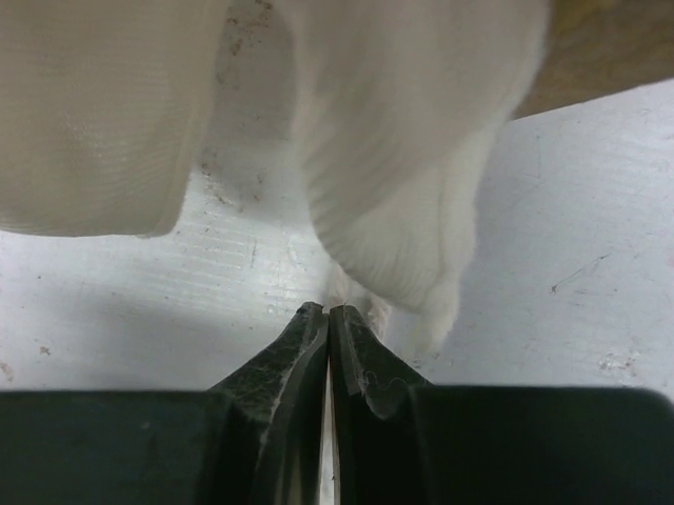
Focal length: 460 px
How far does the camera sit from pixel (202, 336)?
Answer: 6.7 inches
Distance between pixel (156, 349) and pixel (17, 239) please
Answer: 2.6 inches
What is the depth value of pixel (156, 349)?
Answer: 6.8 inches
